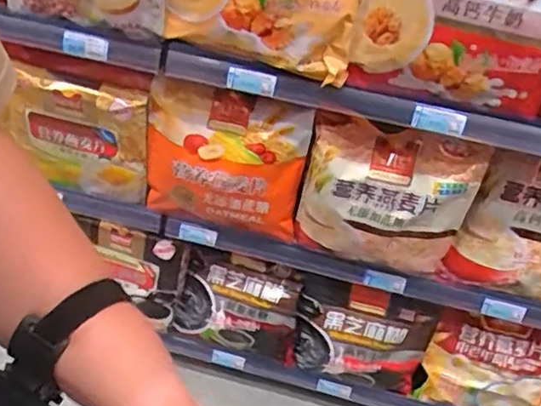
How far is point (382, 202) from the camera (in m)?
1.106
